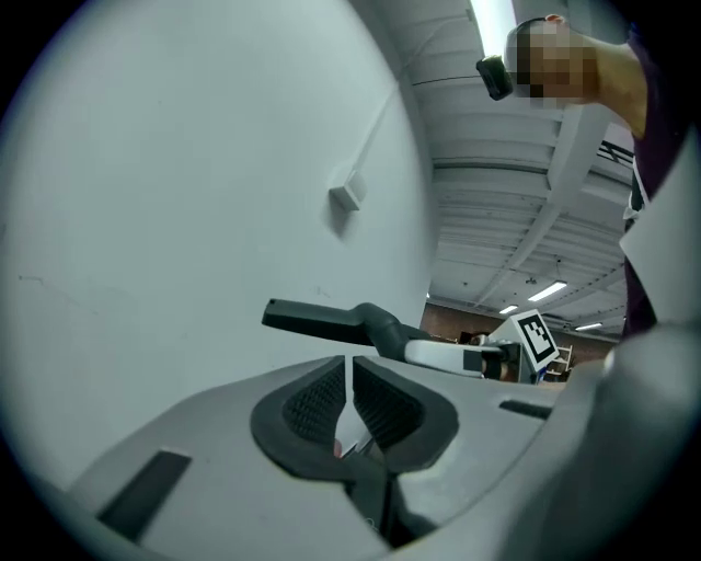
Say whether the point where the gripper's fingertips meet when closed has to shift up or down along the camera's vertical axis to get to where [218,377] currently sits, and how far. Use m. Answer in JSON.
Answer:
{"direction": "down", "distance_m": 0.113}

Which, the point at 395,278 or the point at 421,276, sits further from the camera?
the point at 421,276

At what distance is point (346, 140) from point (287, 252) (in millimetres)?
341

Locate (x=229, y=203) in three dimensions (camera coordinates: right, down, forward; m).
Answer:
(-0.177, -0.111, 0.197)

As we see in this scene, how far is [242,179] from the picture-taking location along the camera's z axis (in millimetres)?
202

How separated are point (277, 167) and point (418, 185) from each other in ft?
3.335

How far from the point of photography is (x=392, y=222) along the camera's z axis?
68.7 cm

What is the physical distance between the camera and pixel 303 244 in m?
0.329

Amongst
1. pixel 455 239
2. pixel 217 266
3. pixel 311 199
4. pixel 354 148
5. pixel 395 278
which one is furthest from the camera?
pixel 455 239

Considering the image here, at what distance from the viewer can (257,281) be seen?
26.0cm

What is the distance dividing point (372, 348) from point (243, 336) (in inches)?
24.36

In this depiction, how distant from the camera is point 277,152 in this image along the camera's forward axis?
0.234 metres

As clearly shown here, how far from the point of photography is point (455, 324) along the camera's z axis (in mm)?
5075

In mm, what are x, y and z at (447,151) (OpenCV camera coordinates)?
(887, -1183, 1174)

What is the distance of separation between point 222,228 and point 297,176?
6.68 inches

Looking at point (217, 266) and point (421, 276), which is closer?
point (217, 266)

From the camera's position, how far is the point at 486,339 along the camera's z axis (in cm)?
17.8

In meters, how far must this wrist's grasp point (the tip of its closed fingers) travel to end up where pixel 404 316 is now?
1.131

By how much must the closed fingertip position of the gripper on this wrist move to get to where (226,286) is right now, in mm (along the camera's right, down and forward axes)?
(-198, -43, 106)

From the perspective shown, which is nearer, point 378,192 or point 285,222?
point 285,222

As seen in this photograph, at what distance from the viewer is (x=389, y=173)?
1.927 feet

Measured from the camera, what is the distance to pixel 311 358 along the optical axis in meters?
0.403

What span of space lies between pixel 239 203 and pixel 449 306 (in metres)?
6.071

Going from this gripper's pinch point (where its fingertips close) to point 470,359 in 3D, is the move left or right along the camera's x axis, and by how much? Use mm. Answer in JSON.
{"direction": "right", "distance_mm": 101}

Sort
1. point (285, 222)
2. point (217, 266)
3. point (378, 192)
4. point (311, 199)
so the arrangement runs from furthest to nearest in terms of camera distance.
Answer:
1. point (378, 192)
2. point (311, 199)
3. point (285, 222)
4. point (217, 266)

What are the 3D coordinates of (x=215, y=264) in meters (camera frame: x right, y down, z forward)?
(-0.196, -0.022, 0.198)

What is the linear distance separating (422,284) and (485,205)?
1.314 metres
